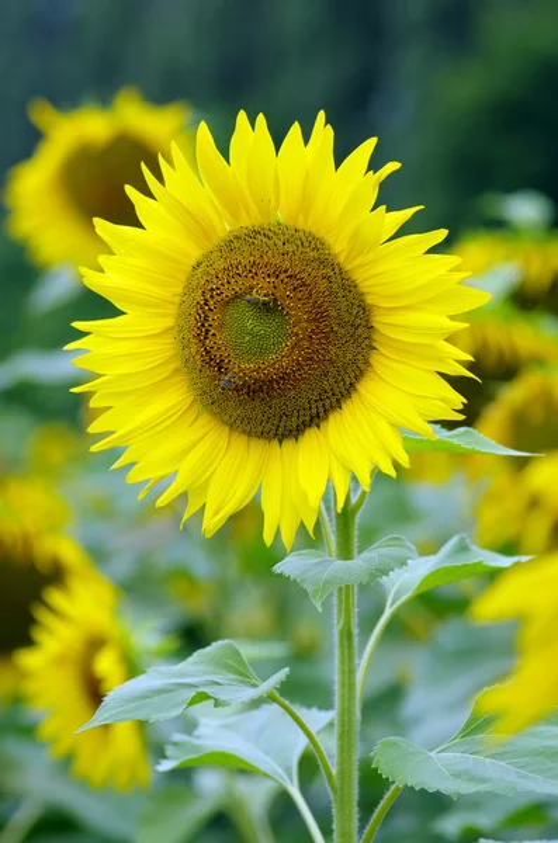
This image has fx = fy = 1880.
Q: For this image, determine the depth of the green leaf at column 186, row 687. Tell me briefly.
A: 79 centimetres from the camera.
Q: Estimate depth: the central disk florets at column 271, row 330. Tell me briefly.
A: The depth is 86 centimetres.
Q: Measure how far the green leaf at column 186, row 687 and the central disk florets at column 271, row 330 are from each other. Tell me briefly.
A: About 17 centimetres apart.
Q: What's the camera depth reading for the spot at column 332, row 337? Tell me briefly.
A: About 84 centimetres from the camera.
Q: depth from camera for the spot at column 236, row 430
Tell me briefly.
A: 85 centimetres or so.
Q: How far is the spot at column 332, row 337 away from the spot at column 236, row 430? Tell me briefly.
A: About 6 centimetres, straight-line.
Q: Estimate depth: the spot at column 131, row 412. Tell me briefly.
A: About 85 centimetres.
